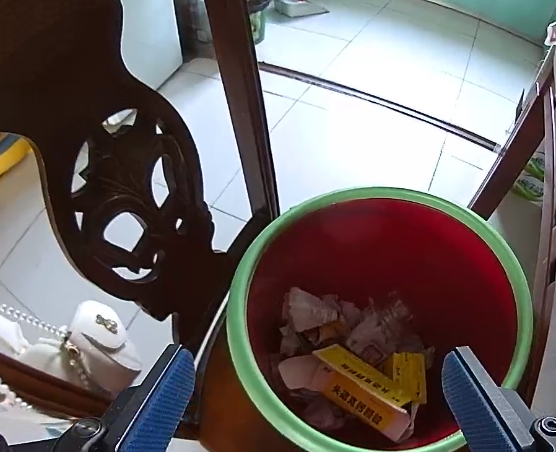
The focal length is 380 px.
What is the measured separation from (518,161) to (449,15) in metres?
1.906

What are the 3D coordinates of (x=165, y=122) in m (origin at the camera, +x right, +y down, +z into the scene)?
(-0.099, -0.091, 0.315)

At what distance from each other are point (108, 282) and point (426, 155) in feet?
4.097

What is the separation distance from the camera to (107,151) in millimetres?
265

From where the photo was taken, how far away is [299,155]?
1294mm

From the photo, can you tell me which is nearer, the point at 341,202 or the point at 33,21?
the point at 33,21

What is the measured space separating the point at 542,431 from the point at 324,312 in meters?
0.338

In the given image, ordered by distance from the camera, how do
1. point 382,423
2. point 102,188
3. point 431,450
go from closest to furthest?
point 431,450
point 102,188
point 382,423

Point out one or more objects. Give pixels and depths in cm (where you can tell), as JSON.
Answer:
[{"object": "pearl strap", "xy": [43, 325]}, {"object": "yellow box", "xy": [363, 391], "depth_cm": 32.4}]

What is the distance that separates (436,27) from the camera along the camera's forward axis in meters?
1.916

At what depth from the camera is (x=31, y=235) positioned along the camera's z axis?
1.147 m

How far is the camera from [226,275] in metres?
0.474

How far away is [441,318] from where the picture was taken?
0.400m

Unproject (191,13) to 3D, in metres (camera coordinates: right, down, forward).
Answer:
(-0.416, -0.975, 1.524)

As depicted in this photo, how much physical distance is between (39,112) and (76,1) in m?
0.078

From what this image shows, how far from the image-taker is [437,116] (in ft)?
4.675

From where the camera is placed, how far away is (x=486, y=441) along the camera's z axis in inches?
2.80

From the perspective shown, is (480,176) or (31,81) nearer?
(31,81)
